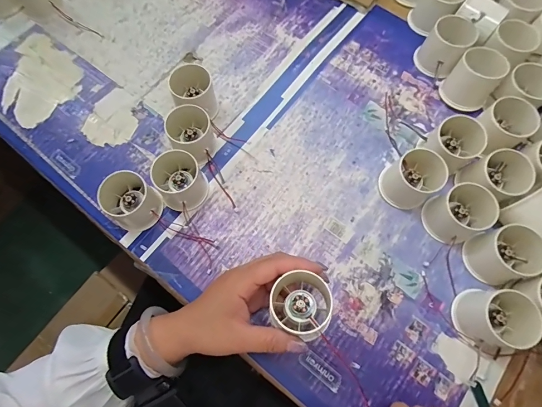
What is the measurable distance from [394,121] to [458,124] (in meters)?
0.07

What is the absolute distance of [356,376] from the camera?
33.2 centimetres

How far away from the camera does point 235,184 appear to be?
393mm

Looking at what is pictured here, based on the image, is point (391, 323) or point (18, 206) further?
point (18, 206)

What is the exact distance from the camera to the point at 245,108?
1.408 ft

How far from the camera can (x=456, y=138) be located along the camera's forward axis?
0.40 meters

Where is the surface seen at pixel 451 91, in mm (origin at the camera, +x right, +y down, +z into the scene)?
(226, -141, 428)

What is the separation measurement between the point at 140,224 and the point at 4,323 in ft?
3.55

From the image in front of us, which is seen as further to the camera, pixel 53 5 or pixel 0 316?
pixel 0 316

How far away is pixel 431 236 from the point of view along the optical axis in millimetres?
386

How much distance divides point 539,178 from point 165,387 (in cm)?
44.4

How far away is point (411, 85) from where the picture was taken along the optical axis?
441 millimetres

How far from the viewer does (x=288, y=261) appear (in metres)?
0.29

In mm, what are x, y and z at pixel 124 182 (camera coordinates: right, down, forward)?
(-161, -23, 352)

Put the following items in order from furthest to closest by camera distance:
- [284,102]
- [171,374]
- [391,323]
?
[284,102]
[391,323]
[171,374]

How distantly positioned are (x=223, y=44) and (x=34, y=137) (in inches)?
10.76

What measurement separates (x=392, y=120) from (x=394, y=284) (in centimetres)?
20.1

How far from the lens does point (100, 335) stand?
0.32 m

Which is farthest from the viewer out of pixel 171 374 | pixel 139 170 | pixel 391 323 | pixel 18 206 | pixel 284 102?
pixel 18 206

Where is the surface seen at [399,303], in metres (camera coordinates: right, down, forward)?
(0.135, 0.106, 0.359)

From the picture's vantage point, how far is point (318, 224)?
0.38 metres

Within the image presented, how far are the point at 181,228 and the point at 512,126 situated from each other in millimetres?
403

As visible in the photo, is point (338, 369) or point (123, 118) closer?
point (338, 369)
